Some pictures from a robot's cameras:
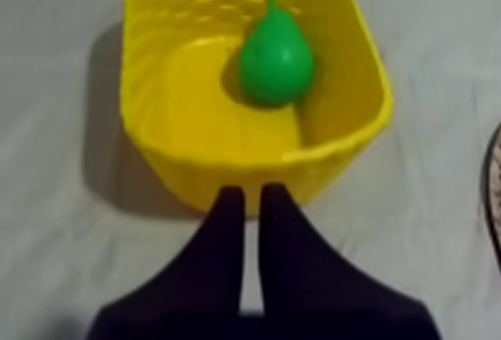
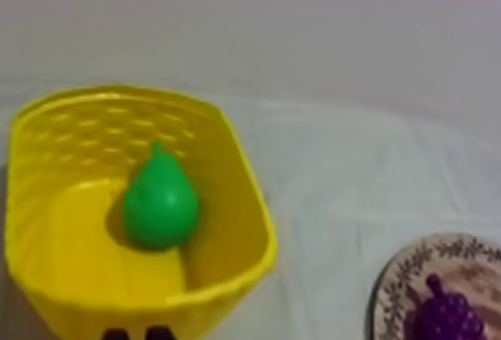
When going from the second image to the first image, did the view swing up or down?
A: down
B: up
A
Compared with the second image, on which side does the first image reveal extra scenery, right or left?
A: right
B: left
B
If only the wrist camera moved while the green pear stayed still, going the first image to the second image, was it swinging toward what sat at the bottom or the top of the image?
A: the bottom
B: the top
B
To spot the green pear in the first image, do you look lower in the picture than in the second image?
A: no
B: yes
A
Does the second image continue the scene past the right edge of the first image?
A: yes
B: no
A
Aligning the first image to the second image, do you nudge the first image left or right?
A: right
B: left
B
